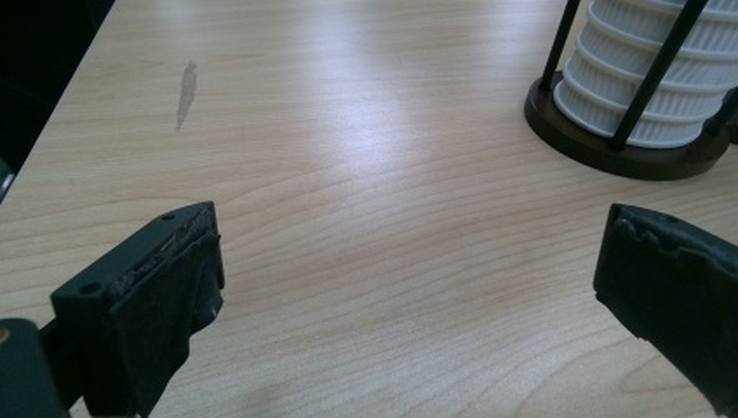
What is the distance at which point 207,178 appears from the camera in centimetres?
18.3

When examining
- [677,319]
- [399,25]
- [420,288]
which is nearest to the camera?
[677,319]

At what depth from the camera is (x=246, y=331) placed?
12.7 cm

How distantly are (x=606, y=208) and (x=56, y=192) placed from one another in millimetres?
256

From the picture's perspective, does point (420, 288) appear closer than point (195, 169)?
Yes

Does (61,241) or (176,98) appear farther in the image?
(176,98)

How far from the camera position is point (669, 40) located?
15.7 cm

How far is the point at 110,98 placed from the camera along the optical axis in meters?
0.23

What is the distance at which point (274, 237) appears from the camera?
15.8 centimetres

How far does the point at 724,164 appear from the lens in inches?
8.21

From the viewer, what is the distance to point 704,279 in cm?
6.4

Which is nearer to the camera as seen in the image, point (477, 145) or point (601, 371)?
point (601, 371)

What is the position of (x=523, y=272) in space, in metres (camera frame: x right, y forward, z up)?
(0.061, 0.150, -0.025)

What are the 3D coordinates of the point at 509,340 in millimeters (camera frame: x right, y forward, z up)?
(48, 129, -45)

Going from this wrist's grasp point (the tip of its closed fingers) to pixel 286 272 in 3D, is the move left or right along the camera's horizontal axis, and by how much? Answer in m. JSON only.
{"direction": "left", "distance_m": 0.041}

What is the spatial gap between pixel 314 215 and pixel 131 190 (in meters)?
0.09

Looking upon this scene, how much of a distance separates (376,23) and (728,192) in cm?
28.4

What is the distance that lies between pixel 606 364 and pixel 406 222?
0.290 ft

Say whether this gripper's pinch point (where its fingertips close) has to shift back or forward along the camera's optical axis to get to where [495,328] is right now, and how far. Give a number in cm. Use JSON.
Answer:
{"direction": "forward", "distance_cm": 1.8}

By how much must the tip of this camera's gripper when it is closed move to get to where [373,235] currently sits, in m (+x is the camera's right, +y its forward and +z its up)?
(-0.008, 0.047, -0.004)

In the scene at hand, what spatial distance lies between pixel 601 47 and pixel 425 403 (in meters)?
0.19

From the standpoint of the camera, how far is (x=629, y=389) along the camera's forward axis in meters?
0.12

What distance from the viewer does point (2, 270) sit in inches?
5.54

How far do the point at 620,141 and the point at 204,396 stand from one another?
0.21 m

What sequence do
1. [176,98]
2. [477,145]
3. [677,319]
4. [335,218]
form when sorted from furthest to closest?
[176,98] → [477,145] → [335,218] → [677,319]

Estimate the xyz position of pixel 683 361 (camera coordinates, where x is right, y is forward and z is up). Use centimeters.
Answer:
(5.8, 6.9, -2.8)

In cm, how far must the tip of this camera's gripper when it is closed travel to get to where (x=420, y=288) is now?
3.8
